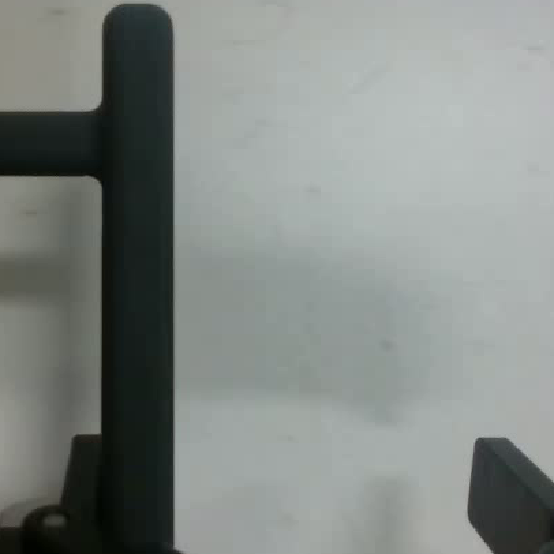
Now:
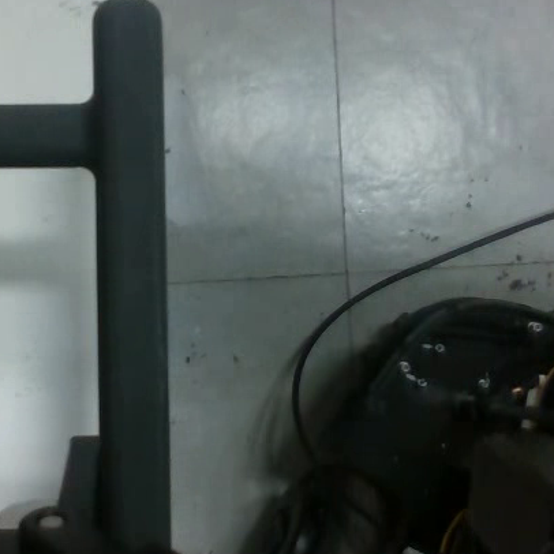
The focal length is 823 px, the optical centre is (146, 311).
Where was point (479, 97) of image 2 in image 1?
out of view
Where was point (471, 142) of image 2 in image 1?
out of view
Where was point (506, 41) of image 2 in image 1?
out of view
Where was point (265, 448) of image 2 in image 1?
out of view
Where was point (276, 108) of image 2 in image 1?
out of view
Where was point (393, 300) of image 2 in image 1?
out of view
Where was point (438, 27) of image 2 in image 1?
out of view
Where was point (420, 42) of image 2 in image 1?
out of view
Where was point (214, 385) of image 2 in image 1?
out of view
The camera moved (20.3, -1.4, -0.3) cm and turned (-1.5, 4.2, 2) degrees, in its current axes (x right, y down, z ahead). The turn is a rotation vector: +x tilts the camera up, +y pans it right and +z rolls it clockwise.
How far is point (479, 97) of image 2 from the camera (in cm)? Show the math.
Match in image 1: out of view, so can't triangulate
Estimated depth: about 40.4 cm
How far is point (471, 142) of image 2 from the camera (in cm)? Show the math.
Match in image 1: out of view, so can't triangulate
Estimated depth: about 40.3 cm
